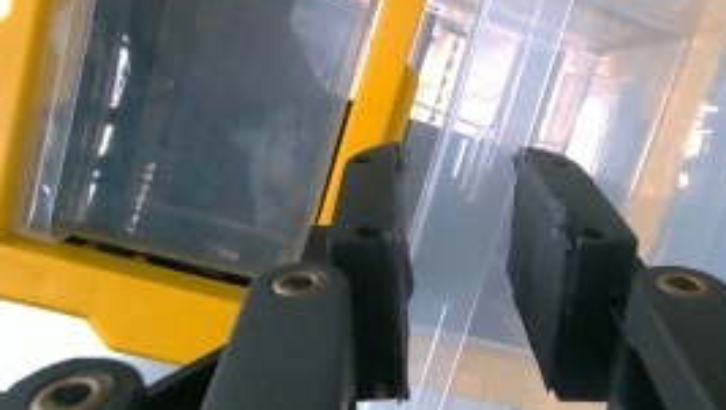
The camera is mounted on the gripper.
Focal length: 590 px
point <297, 324> depth - 69 millimetres
point <240, 381> distance from lens - 60 millimetres
depth separation point <683, 300> to point <316, 112> - 117 millimetres
proximity winner point <267, 378> vs point <251, 158> - Point <267, 378>
point <134, 118> depth from viewpoint - 184 millimetres
